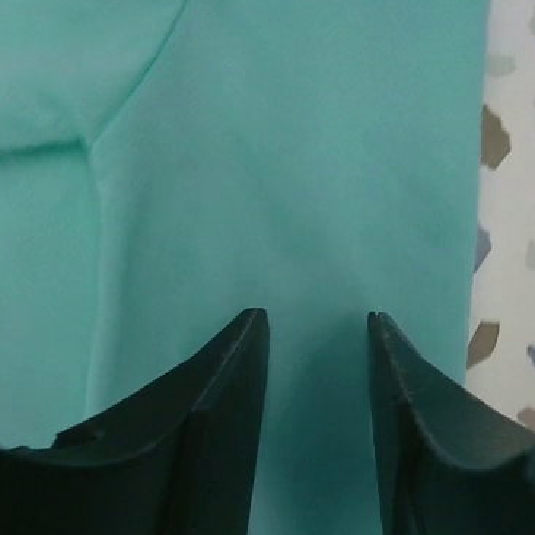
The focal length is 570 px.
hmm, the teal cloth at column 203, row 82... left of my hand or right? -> Left
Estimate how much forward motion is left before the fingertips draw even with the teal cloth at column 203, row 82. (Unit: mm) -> 57 millimeters
